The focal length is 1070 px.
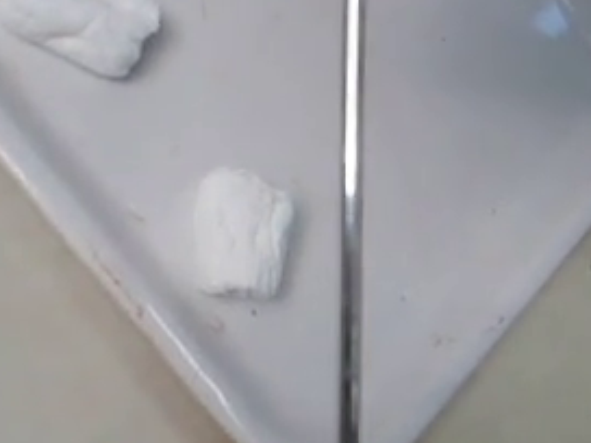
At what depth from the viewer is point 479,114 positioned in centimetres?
28.9

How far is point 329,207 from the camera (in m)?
0.251

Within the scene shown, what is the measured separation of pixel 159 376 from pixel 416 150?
9.5 cm

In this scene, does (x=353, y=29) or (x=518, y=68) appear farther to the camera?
(x=518, y=68)

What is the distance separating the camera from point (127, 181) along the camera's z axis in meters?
0.224

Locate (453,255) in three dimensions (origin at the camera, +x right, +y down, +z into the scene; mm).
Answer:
(40, 9, 269)

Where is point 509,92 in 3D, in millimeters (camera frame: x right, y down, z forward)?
(59, -36, 298)

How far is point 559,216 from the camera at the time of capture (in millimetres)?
291

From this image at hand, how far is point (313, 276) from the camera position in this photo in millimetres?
243

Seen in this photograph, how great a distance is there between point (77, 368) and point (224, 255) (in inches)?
1.64

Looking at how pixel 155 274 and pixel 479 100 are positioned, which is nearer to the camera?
pixel 155 274

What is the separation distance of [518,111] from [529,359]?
0.230ft

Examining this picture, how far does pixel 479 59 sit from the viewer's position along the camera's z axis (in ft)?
0.967

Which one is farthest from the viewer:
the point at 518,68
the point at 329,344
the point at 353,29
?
the point at 518,68

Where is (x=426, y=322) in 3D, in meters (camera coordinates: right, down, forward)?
(0.032, 0.024, 0.256)

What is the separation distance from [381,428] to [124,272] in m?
0.069

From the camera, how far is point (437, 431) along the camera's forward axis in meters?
0.251

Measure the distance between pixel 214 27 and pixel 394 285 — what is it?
0.073 metres

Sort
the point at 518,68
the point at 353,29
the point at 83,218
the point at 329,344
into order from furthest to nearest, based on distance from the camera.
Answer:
the point at 518,68 → the point at 353,29 → the point at 329,344 → the point at 83,218

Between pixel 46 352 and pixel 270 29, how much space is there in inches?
3.81

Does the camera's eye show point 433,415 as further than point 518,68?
No

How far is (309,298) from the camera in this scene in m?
0.240

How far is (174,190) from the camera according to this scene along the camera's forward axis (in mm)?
230
